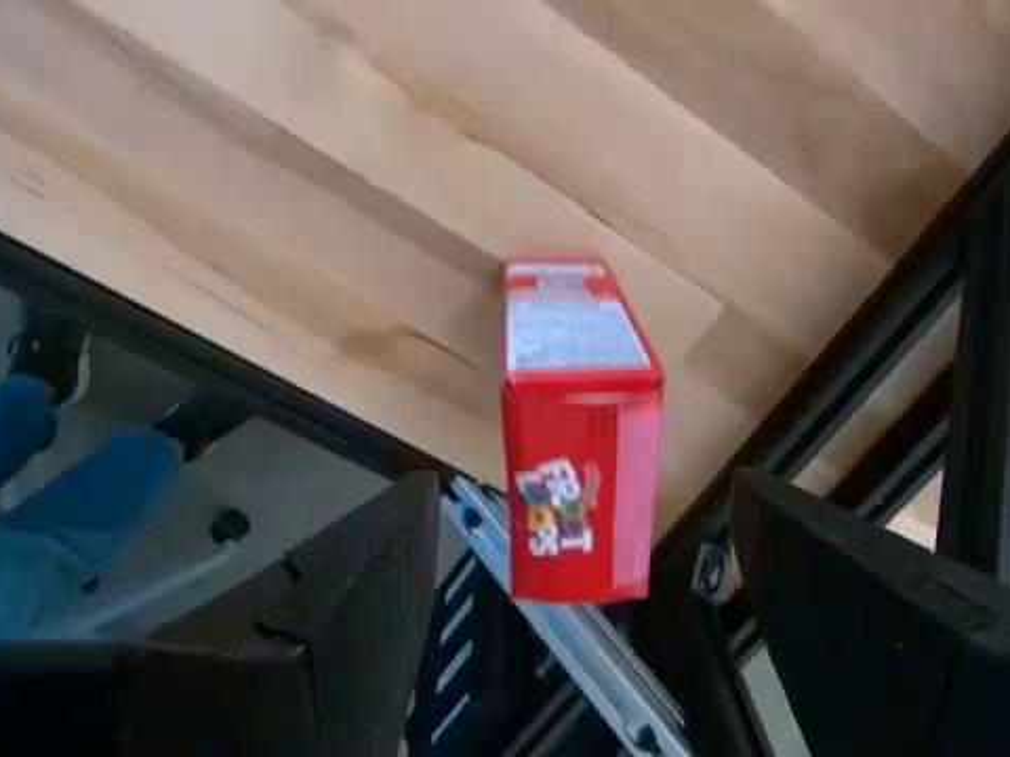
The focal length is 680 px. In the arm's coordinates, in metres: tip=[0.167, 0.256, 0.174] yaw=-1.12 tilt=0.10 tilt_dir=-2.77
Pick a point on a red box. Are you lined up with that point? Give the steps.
Red box: at (583, 387)
Going straight down, the gripper lands at: (559, 220)
Error right in the image ~ 0.003 m
Error up in the image ~ -0.015 m
Image right, in the arm's axes = (cos(yaw), sin(yaw)) = (cos(-1.12), sin(-1.12)) = (0.436, -0.900)
Image up, in the arm's axes = (-sin(yaw), cos(yaw)) = (0.900, 0.436)
Move = error right * image right + error up * image up = 0.003 * (0.436, -0.900) + (-0.015) * (0.900, 0.436) = (-0.012, -0.009) m
Goal = tip + move = (0.167, 0.256) + (-0.012, -0.009) = (0.155, 0.247) m
Length of the move = sqrt((-0.012)**2 + (-0.009)**2) = 0.015 m
Lined up (within 0.02 m)? 0.015 < 0.02, so yes
